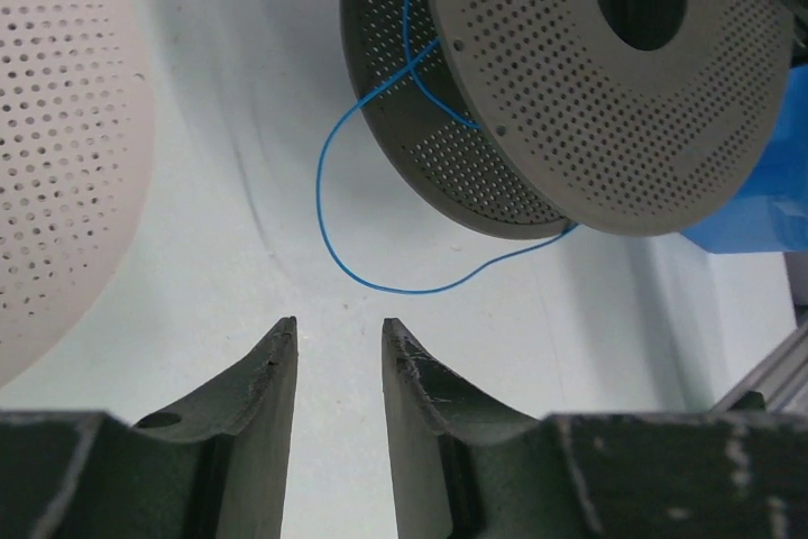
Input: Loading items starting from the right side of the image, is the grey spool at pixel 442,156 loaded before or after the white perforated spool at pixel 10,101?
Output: Before
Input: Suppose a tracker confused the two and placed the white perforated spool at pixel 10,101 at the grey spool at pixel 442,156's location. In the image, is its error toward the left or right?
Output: Right
